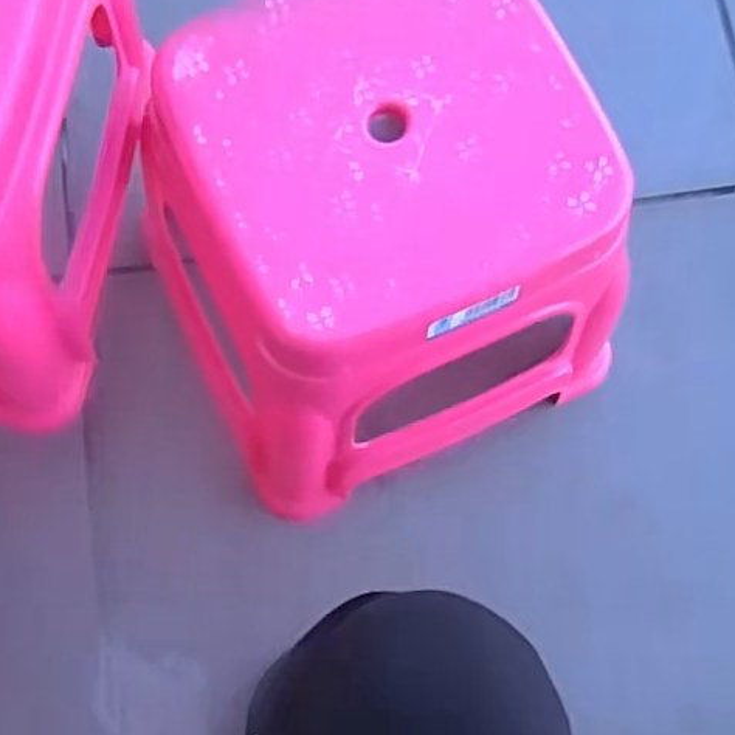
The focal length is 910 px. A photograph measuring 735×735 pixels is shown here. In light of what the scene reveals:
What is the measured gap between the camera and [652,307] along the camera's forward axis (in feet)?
2.555

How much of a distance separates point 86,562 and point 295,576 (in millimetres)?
167

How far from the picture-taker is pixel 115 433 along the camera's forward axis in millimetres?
716

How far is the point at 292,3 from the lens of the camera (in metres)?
0.552

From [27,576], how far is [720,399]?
57.4 cm

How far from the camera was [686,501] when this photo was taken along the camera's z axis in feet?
2.436

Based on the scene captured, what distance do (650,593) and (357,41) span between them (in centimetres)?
47.6

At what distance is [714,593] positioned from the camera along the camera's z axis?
725 mm

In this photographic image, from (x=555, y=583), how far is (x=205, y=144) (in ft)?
1.472

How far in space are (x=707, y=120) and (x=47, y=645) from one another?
0.691 meters

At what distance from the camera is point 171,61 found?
53.9cm

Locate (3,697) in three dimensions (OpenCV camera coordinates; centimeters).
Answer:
(-28.2, 25.6, 66.7)

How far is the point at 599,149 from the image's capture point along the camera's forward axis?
1.751 ft

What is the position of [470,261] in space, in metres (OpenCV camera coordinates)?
(0.056, -0.057, 0.516)

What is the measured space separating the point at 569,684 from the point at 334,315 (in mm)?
402

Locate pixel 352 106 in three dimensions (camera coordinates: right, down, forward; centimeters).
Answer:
(-1.0, -14.9, 53.7)

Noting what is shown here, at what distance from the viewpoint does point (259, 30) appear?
1.796ft

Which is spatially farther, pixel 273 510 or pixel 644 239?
pixel 644 239

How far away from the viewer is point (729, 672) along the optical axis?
71.0 centimetres
